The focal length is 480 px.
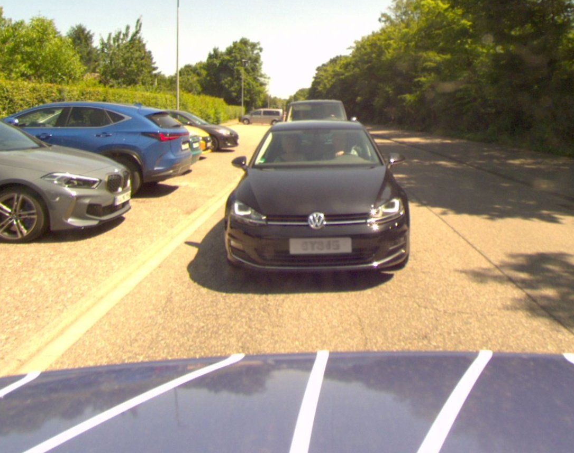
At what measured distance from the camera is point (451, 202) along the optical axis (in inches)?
356

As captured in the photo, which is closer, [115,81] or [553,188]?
[553,188]

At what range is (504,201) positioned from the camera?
9333 mm

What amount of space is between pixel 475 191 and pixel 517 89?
1246 cm

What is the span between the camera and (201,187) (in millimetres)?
10813

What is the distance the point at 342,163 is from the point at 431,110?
3444cm

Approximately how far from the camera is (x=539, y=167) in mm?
14121

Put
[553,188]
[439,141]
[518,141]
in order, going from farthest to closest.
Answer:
1. [439,141]
2. [518,141]
3. [553,188]

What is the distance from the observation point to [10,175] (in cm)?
561

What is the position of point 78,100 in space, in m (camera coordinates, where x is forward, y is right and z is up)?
(18.03, -7.73, 4.75)

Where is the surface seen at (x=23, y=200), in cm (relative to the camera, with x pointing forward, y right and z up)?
(557, -284, 34)

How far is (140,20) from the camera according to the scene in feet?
90.9

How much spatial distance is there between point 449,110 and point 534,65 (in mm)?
10031

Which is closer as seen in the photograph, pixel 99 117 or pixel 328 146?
pixel 328 146

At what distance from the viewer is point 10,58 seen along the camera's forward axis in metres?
14.8

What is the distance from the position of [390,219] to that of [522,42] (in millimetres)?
20236

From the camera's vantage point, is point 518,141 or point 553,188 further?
point 518,141

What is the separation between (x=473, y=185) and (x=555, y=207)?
219 cm

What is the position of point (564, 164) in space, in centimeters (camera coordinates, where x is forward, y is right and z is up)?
(1493, 905, 199)

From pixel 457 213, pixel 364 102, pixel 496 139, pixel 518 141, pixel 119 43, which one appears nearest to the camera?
pixel 457 213

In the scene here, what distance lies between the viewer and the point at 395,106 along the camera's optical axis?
5433 centimetres

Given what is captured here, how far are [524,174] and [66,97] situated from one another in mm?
15310

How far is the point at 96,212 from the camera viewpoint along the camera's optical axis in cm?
595
